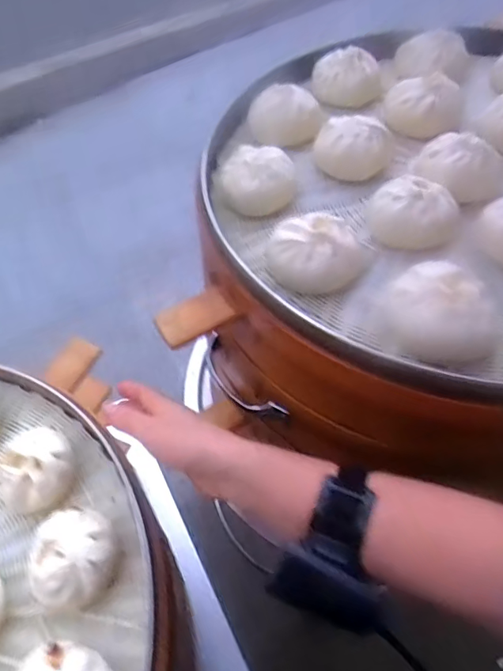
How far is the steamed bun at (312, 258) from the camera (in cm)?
40.2
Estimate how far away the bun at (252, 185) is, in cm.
46.6
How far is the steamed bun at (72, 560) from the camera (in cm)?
38.8
